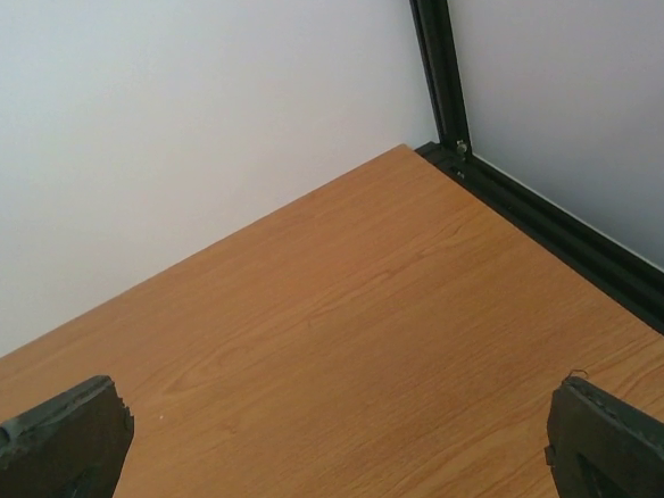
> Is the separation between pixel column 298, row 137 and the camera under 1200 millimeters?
Yep.
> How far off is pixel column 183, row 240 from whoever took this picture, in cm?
54.7 centimeters.
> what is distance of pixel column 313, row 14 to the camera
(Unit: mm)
452 millimeters.
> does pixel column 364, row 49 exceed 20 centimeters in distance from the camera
Yep.
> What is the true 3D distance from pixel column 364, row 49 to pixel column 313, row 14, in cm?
7.0 centimeters.
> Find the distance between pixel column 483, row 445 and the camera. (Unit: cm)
28.1 centimeters.
